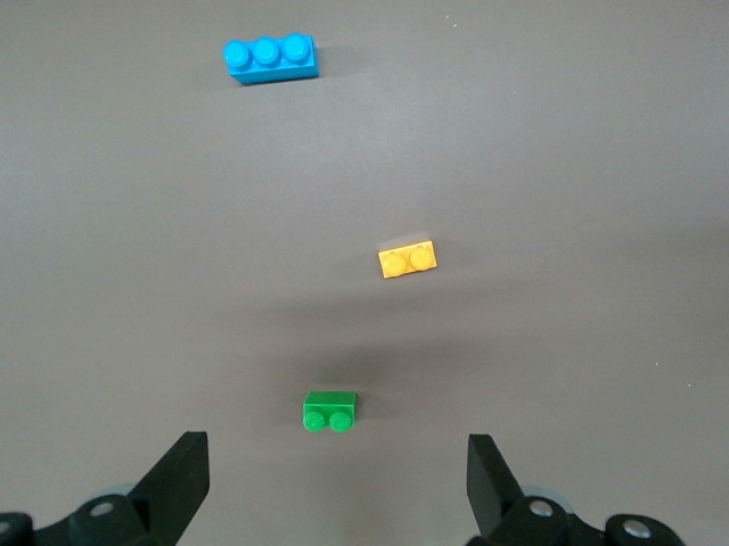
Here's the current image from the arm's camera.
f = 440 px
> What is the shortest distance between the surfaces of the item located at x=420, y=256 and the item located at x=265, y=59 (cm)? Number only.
20.9
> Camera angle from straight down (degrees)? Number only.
10
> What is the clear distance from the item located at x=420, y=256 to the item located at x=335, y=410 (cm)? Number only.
16.3
